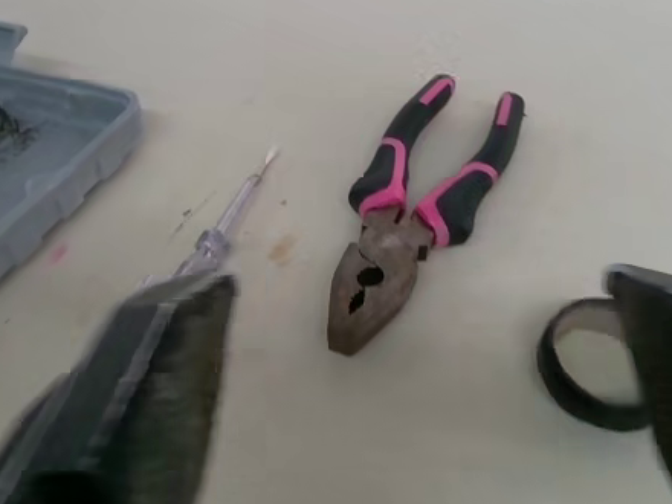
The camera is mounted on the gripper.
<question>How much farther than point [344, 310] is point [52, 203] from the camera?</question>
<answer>Relative to the camera, point [52, 203] is deeper than point [344, 310] by 1.4 inches.</answer>
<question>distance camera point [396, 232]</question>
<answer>The z-distance from the camera to point [396, 232] is 8.4 inches.</answer>
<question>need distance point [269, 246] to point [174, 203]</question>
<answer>Point [269, 246] and point [174, 203] sit about 1.9 inches from each other.</answer>
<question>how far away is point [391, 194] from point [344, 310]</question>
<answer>The segment joining point [344, 310] and point [391, 194] has a length of 2.2 inches.</answer>
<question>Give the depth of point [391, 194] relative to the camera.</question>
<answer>The z-distance from the camera to point [391, 194] is 8.9 inches.</answer>
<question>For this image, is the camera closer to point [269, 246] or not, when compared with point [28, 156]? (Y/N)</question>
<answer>Y</answer>
